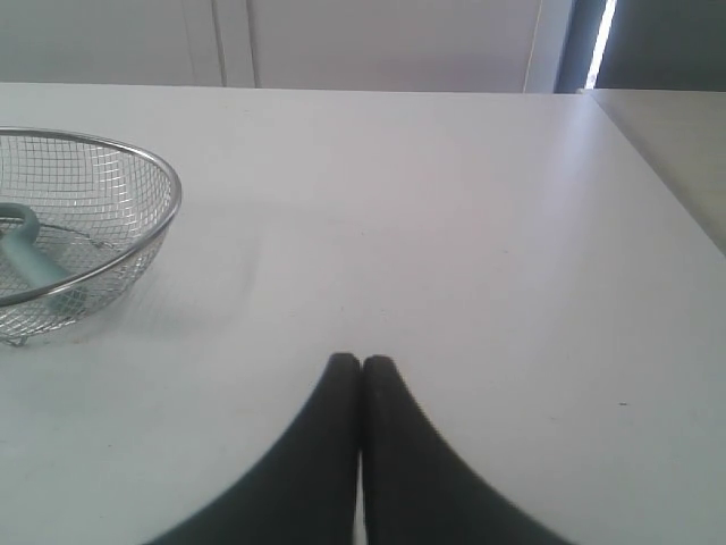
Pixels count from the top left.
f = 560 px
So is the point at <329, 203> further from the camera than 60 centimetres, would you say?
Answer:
Nope
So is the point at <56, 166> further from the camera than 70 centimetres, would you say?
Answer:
Nope
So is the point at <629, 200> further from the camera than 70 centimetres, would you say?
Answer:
Nope
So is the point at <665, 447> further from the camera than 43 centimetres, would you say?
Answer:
Nope
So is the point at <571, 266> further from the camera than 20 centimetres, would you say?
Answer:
Yep
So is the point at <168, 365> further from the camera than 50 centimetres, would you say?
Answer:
Nope
